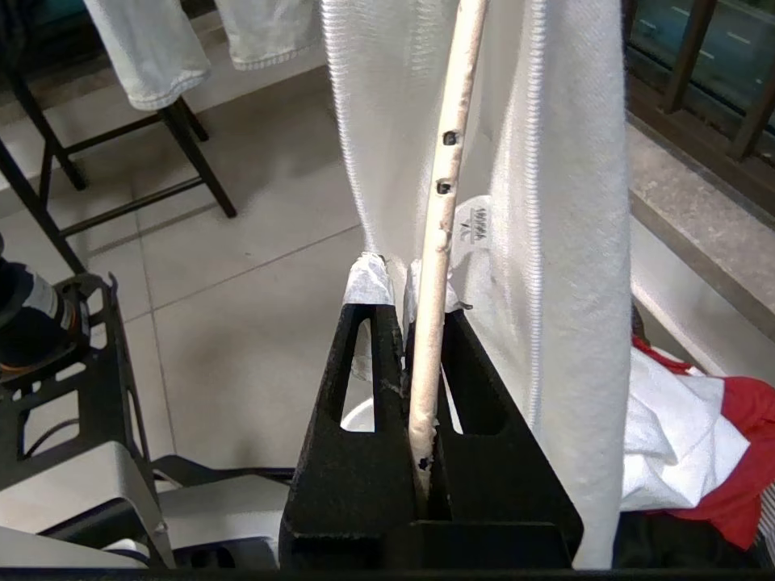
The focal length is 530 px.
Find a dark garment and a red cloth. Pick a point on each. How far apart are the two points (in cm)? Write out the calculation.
Dark garment: at (661, 541), depth: about 46.0 cm
Red cloth: at (755, 406), depth: about 45.2 cm
Offset in the image plane: about 14.4 cm
Depth offset = 46.0 - 45.2 = 0.8 cm
Straight-line distance = sqrt(offset in the image plane^2 + depth offset^2) = sqrt(14.4^2 + 0.8^2) = 14.4 cm
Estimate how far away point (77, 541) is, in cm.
41.1
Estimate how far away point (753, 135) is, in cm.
64.9
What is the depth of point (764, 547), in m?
0.51
